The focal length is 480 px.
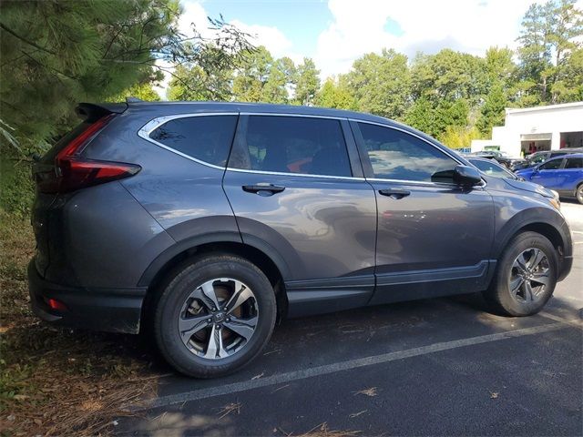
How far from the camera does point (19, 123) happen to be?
4.92 metres

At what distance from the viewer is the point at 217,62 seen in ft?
25.7

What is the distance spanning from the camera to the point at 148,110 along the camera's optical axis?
10.7 ft

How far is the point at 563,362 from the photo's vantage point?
3570 mm

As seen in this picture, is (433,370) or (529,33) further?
(529,33)

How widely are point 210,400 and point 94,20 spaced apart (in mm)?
2943

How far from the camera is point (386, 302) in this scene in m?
3.88

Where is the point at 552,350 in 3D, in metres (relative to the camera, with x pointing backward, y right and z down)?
(-3.78, 2.06, 1.05)

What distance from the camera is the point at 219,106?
3.48m

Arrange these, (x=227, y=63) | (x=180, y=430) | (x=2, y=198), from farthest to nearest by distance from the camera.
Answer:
(x=227, y=63), (x=2, y=198), (x=180, y=430)

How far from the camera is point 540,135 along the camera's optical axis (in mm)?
39531

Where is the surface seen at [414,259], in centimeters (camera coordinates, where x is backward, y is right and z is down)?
(-388, 100, 33)

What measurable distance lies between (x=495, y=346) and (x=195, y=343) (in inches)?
93.8

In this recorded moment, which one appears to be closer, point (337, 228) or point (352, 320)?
point (337, 228)

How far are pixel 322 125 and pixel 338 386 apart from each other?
1.94 m

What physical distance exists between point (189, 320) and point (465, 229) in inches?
94.5

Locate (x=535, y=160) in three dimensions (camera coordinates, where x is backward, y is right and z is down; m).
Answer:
(-20.72, 10.55, -2.50)

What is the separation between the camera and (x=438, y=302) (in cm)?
493

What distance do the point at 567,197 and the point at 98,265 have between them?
659 inches

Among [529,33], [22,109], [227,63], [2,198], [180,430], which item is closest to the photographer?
[180,430]

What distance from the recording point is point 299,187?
11.3 feet

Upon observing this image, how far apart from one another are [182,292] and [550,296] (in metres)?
3.54

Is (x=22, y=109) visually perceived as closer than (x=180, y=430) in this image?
No
